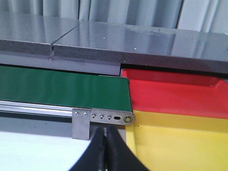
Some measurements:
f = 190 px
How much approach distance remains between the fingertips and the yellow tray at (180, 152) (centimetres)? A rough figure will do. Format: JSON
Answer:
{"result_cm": 19}
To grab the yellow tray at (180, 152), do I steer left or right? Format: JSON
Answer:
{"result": "right"}
